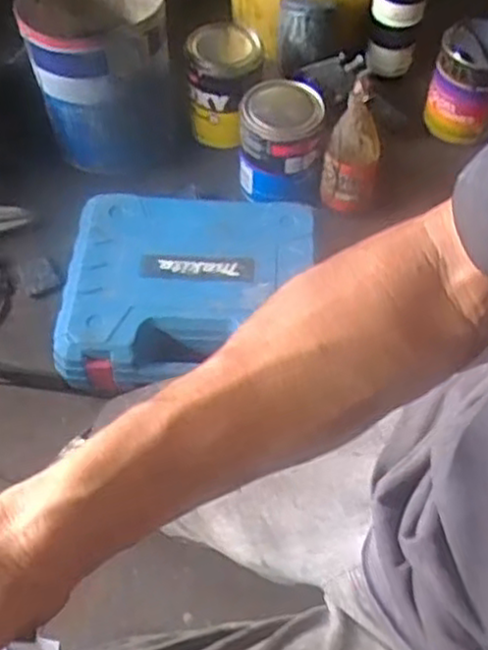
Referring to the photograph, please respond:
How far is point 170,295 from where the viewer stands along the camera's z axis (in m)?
0.78

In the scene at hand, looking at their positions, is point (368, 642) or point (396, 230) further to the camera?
point (368, 642)

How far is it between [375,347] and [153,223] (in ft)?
1.78

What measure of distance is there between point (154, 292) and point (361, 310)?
48.0cm

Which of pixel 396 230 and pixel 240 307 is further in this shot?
pixel 240 307

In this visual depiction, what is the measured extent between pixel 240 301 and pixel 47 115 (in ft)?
1.20

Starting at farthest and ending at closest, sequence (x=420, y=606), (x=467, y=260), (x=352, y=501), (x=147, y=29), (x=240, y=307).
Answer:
(x=147, y=29) > (x=240, y=307) > (x=352, y=501) > (x=420, y=606) > (x=467, y=260)

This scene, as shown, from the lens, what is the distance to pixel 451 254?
1.112 ft

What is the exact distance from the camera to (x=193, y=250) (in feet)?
2.66

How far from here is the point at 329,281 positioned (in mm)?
338

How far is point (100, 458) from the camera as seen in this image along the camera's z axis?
0.924 feet

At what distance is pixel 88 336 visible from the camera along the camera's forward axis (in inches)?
29.33

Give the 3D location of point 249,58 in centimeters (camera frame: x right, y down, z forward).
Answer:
(0.8, -33.2, 94.0)

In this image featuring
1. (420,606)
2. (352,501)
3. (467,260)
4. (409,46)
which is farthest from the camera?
(409,46)

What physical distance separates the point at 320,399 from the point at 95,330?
467mm

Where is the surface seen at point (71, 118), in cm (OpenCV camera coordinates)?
(-20.9, -24.9, 91.3)

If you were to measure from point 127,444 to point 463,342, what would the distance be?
167 mm

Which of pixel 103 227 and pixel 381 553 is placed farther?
pixel 103 227

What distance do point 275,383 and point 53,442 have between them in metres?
0.50

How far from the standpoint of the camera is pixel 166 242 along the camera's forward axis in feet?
2.68

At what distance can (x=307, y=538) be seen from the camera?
19.85 inches

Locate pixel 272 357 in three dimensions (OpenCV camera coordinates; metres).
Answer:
(0.012, 0.014, 0.315)

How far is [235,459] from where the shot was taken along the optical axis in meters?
0.31
